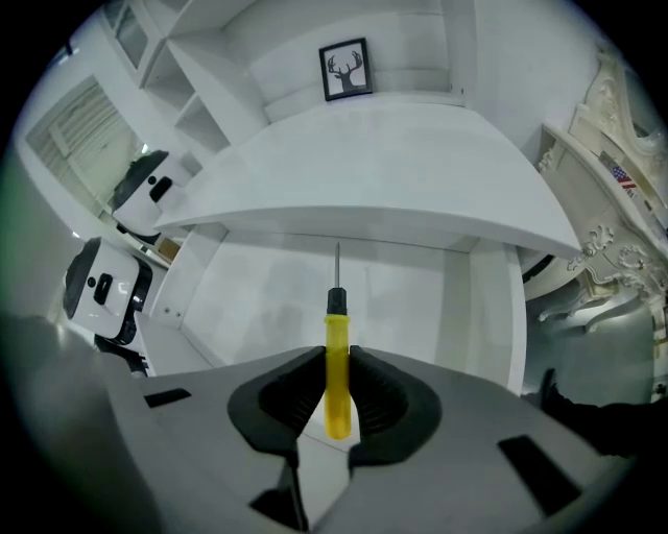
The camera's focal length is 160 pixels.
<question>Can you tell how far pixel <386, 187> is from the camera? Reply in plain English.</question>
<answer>Pixel <386, 187> is at a depth of 11.8 centimetres.</answer>
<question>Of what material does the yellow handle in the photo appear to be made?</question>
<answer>The yellow handle appears to be made of translucent plastic.</answer>
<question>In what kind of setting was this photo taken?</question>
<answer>The photo was taken indoors, in a room with white furniture.</answer>
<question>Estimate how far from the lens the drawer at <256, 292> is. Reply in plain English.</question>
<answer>The camera sees the drawer at <256, 292> at a depth of 27.5 centimetres.</answer>
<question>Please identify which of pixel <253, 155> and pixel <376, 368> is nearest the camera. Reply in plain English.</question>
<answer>In this photo, of pixel <253, 155> and pixel <376, 368>, the one closer to the camera is pixel <376, 368>.</answer>
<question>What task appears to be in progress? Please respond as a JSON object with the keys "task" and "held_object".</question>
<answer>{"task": "placing a tool into or taking it out of an open drawer", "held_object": "screwdriver"}</answer>
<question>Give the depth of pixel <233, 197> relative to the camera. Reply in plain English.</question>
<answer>Pixel <233, 197> has a depth from the camera of 19.5 centimetres.</answer>
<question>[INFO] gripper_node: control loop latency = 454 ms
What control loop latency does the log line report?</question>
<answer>454 ms</answer>
